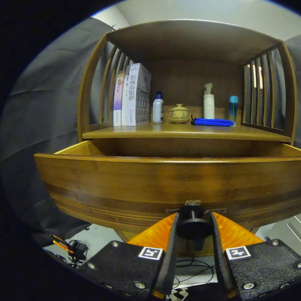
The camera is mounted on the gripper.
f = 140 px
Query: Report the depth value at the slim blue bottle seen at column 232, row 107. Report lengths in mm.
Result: From the viewpoint of this photo, the slim blue bottle seen at column 232, row 107 is 433 mm away.
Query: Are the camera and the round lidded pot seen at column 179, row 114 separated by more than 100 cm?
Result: no
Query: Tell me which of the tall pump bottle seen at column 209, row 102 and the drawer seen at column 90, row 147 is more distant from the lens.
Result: Between the drawer seen at column 90, row 147 and the tall pump bottle seen at column 209, row 102, the one that lies farther from the camera is the tall pump bottle.
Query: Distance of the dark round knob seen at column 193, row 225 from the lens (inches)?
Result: Relative to the camera, the dark round knob seen at column 193, row 225 sits at a depth of 4.1 in.
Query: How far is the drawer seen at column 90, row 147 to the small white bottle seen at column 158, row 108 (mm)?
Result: The 3D distance between the drawer seen at column 90, row 147 and the small white bottle seen at column 158, row 108 comes to 275 mm.
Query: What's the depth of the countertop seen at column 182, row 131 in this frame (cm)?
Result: The range from the camera to the countertop seen at column 182, row 131 is 27.9 cm.
